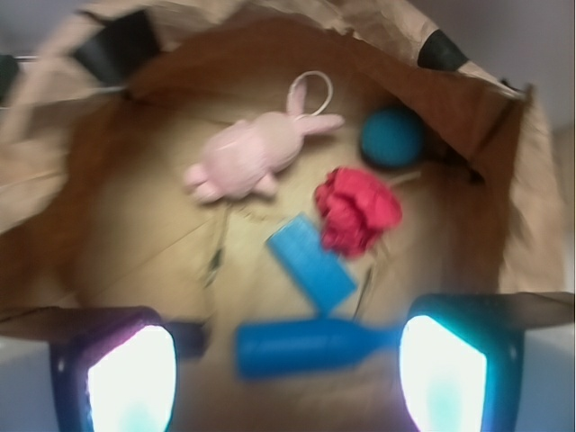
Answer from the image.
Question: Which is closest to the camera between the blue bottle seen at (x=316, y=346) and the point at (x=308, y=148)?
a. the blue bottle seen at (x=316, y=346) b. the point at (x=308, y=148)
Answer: a. the blue bottle seen at (x=316, y=346)

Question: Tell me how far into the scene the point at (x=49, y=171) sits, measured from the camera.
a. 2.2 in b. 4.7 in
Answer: b. 4.7 in

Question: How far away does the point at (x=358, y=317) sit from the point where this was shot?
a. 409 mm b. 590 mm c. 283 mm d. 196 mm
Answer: d. 196 mm

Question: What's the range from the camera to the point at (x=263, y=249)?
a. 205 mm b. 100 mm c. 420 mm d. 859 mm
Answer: a. 205 mm

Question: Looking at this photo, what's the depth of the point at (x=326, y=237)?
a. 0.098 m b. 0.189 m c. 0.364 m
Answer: b. 0.189 m

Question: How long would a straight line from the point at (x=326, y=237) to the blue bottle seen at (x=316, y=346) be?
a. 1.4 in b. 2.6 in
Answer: b. 2.6 in

